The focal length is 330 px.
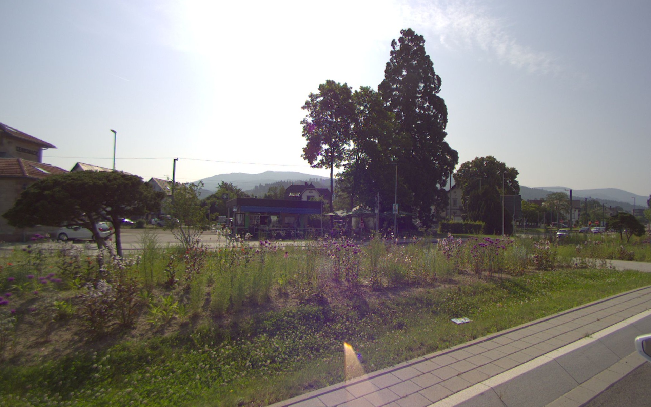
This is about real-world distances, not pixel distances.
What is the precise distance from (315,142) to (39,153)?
27.3 m

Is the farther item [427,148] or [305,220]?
[427,148]

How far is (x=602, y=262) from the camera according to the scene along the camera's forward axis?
10.9 metres

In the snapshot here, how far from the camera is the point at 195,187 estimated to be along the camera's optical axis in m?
13.1

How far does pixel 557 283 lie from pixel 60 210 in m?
9.88

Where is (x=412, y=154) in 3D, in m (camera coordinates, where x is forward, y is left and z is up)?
(48.64, -12.25, 7.25)

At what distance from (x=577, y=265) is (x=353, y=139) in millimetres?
32270

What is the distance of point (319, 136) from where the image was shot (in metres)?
36.8

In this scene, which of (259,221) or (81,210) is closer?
(81,210)

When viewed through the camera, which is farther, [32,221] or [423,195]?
[423,195]

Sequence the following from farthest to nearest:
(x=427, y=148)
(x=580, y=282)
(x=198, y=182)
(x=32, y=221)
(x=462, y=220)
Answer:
(x=462, y=220) → (x=427, y=148) → (x=198, y=182) → (x=580, y=282) → (x=32, y=221)

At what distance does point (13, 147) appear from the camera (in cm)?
2998

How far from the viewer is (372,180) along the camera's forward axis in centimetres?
3561

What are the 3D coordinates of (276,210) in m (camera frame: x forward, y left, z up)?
(34.86, 5.37, -0.44)

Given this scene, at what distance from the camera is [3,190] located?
23874 millimetres

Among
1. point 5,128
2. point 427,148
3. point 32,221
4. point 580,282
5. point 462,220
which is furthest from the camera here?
point 462,220

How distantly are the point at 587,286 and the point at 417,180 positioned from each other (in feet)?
128

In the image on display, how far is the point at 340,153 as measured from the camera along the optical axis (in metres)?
38.5

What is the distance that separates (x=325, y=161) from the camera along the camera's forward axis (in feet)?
125

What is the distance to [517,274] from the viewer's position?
24.3 feet

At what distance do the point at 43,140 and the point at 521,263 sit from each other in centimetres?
4193

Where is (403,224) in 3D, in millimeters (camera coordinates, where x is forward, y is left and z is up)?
(47285, -10686, -2442)

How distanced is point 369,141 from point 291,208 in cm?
1028
